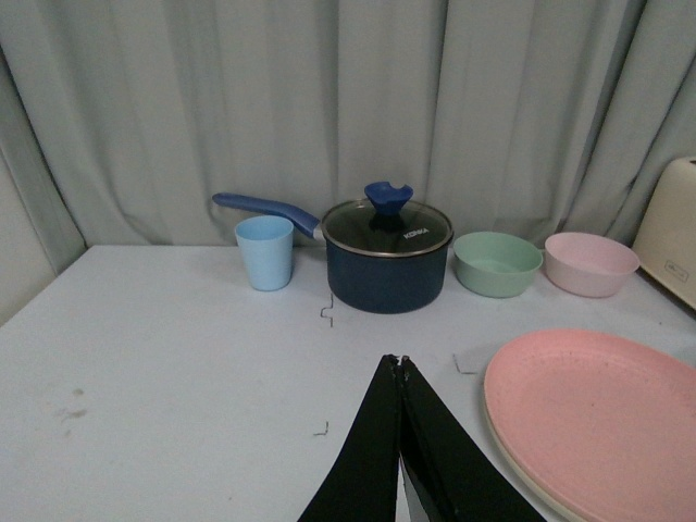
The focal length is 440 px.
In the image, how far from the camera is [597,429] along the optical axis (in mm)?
386

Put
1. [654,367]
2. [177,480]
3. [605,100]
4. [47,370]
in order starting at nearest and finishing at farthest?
[177,480]
[654,367]
[47,370]
[605,100]

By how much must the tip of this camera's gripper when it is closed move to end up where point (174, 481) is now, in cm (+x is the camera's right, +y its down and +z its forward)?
(-15.2, 15.6, 25.5)

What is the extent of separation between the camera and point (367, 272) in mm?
516

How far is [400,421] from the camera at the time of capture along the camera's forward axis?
7.9 cm

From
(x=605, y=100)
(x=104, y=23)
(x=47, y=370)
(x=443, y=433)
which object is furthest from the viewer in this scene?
(x=605, y=100)

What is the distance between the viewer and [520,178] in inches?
24.41

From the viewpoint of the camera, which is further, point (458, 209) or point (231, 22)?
point (458, 209)

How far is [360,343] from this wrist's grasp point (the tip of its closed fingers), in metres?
0.407

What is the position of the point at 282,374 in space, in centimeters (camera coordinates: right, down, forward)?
(-6.9, 11.4, 46.0)

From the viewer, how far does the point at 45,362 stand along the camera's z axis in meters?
0.478

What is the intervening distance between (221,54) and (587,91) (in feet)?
1.487

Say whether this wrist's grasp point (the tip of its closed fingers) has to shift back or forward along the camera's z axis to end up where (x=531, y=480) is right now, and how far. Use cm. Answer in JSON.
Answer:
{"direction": "forward", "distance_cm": 22.7}

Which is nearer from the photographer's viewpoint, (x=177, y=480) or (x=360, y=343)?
(x=177, y=480)

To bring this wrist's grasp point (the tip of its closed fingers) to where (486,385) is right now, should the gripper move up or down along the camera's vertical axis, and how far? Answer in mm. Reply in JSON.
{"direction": "down", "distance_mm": 88}

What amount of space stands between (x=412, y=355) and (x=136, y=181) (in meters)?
0.459

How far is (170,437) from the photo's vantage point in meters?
0.393

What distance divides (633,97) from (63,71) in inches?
27.74

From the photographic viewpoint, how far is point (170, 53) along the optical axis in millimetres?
516

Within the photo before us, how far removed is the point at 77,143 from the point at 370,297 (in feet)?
1.446

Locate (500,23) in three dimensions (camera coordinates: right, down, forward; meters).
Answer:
(0.176, -0.280, 0.494)

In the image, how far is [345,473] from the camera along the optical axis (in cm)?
6.5

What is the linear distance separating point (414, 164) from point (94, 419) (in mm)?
481

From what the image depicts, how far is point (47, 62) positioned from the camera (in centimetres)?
51.7

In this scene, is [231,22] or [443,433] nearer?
[443,433]

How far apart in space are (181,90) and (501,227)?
0.488m

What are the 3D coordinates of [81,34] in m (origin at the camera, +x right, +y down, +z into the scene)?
(-0.318, -0.278, 0.513)
